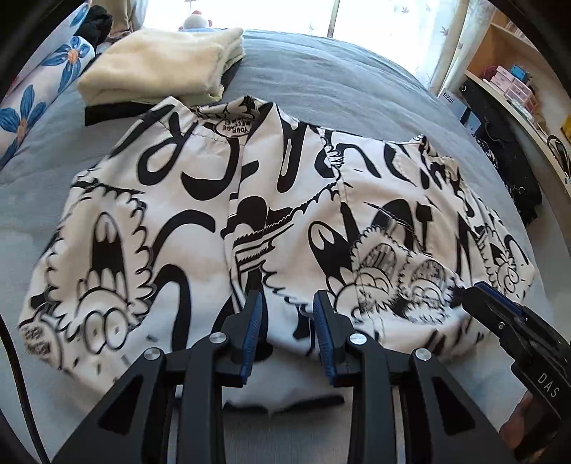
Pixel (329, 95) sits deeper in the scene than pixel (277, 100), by 0.064 meters.
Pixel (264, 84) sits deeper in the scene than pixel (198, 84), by 0.089 meters.
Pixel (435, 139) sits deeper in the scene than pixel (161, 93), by 0.200 meters.
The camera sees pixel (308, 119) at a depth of 0.303 meters.
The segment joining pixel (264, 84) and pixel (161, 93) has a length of 0.190 meters.
